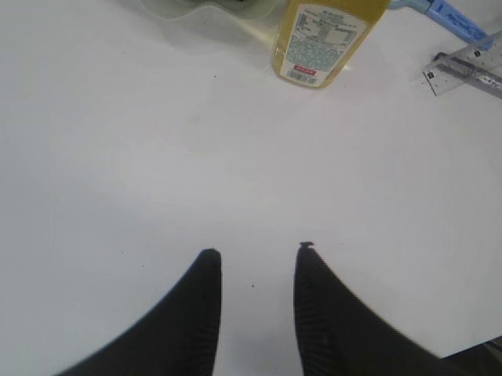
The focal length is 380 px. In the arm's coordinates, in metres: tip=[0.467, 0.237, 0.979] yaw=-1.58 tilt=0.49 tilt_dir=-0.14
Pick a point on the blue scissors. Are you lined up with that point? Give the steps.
Blue scissors: pixel (459, 23)
Where the gripper would land: (237, 240)
Error right in the image ≈ 0.200 m
Error up in the image ≈ 0.201 m
Image right, in the arm's axes = (cos(yaw), sin(yaw)) = (cos(-1.58), sin(-1.58)) = (-0.009, -1.000)
Image up, in the arm's axes = (-sin(yaw), cos(yaw)) = (1.000, -0.009)
Move = error right × image right + error up × image up = 0.200 × (-0.009, -1.000) + 0.201 × (1.000, -0.009) = (0.199, -0.202) m
Target = tip + move = (0.467, 0.237) + (0.199, -0.202) = (0.666, 0.035) m
Distance to move = √(0.199² + (-0.202)²) = 0.284 m
Lined up (within 0.02 m)? 0.284 ≥ 0.02, so no
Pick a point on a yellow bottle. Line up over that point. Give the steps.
Yellow bottle: pixel (321, 31)
Where the gripper would land: (237, 240)
Error right in the image ≈ 0.050 m
Error up in the image ≈ 0.140 m
Image right, in the arm's axes = (cos(yaw), sin(yaw)) = (cos(-1.58), sin(-1.58)) = (-0.009, -1.000)
Image up, in the arm's axes = (-sin(yaw), cos(yaw)) = (1.000, -0.009)
Move = error right × image right + error up × image up = 0.050 × (-0.009, -1.000) + 0.140 × (1.000, -0.009) = (0.140, -0.051) m
Target = tip + move = (0.467, 0.237) + (0.140, -0.051) = (0.607, 0.186) m
Distance to move = √(0.140² + (-0.051)²) = 0.149 m
Lined up to begin with (within 0.02 m)? 0.149 ≥ 0.02, so no
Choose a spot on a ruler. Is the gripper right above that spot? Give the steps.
Ruler: pixel (471, 66)
Where the gripper would land: (237, 240)
Error right in the image ≈ 0.208 m
Error up in the image ≈ 0.158 m
Image right, in the arm's axes = (cos(yaw), sin(yaw)) = (cos(-1.58), sin(-1.58)) = (-0.009, -1.000)
Image up, in the arm's axes = (-sin(yaw), cos(yaw)) = (1.000, -0.009)
Move = error right × image right + error up × image up = 0.208 × (-0.009, -1.000) + 0.158 × (1.000, -0.009) = (0.156, -0.209) m
Target = tip + move = (0.467, 0.237) + (0.156, -0.209) = (0.623, 0.028) m
Distance to move = √(0.156² + (-0.209)²) = 0.261 m
Lined up (within 0.02 m)? 0.261 ≥ 0.02, so no
